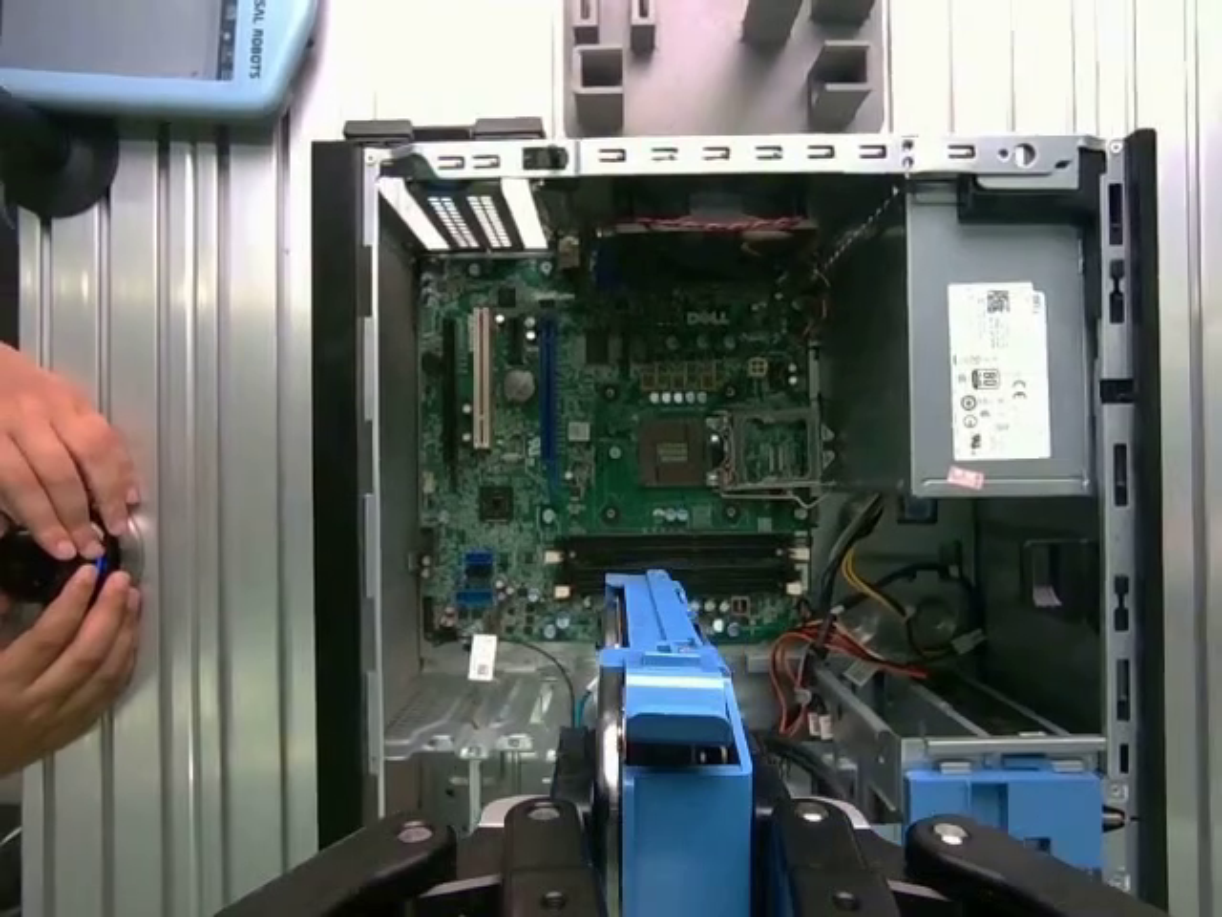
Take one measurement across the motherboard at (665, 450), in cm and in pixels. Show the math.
Physical span ~ 24.3 cm
Edges: (421, 450), (820, 450)
Span in the image = 820 - 421 = 399 px
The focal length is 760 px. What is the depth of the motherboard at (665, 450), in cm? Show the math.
Distance = focal length * physical span / span in the image = 760 * 24.3 / 399 = 46.3 cm
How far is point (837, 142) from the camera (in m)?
0.316
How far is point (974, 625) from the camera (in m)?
0.469
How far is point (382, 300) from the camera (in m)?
0.399
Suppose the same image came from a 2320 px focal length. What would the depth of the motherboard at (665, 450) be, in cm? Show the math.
Distance = focal length * physical span / span in the image = 2320 * 24.3 / 399 = 141.3 cm
